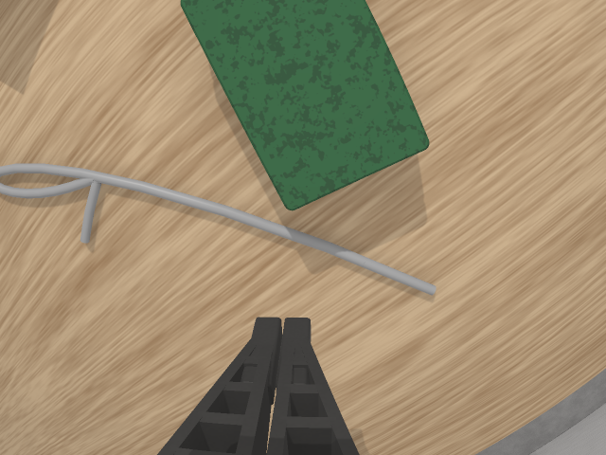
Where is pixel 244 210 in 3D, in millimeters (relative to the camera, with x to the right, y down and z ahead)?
(-27, -8, 186)

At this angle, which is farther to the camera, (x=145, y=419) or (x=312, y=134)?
(x=145, y=419)

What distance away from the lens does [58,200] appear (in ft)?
0.616

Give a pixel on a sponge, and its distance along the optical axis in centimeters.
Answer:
(310, 89), 14.0 centimeters

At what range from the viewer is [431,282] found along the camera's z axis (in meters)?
0.195

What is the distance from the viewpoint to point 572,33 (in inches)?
5.80

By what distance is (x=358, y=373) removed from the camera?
0.217 meters

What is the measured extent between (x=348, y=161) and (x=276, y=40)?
2.06 inches

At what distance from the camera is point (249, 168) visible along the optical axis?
7.04 inches

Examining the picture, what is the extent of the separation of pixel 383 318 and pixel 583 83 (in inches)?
6.26

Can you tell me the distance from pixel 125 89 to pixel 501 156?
0.178 meters

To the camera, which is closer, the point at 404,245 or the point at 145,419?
the point at 404,245

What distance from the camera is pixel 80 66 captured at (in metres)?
0.164

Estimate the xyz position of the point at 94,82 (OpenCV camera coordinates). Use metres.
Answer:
(-0.100, -0.068, 0.167)

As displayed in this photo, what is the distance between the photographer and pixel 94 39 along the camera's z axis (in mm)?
159

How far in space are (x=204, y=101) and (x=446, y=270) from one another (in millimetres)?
140

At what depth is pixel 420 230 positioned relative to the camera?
0.609ft
